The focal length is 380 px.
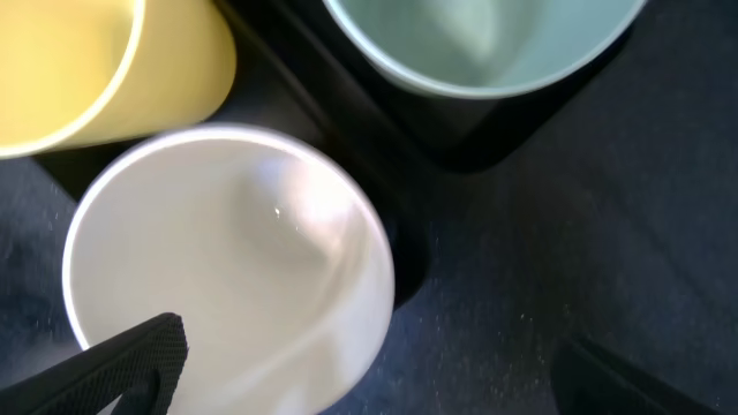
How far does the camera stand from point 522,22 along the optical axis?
14.3 centimetres

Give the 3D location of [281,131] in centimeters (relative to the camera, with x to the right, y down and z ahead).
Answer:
(-3.7, -3.4, 16.4)

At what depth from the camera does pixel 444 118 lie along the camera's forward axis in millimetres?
162

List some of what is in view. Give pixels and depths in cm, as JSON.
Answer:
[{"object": "pale green cup", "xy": [484, 46], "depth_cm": 15.5}, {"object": "yellow cup", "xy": [93, 69], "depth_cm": 14.8}, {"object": "countertop", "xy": [600, 231], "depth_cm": 16.8}, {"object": "black tray", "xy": [462, 145], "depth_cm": 16.3}, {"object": "white cup", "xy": [231, 265], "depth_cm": 15.6}]

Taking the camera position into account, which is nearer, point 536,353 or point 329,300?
point 329,300

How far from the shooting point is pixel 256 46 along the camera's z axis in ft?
0.52

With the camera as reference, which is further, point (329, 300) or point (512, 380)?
point (512, 380)

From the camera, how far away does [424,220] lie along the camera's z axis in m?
0.17

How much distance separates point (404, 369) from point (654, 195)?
138 mm

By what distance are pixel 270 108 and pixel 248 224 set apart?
5.1cm

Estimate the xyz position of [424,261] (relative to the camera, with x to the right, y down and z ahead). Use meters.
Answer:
(0.026, 0.023, 0.172)

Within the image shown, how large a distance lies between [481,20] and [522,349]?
5.87 inches

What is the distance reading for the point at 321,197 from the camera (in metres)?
0.17

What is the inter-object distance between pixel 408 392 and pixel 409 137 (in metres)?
0.12

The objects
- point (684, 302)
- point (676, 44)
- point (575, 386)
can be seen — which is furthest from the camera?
point (684, 302)

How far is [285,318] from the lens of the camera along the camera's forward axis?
15.5cm

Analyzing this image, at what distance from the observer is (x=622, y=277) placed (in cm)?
17.2

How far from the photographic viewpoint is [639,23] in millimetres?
153
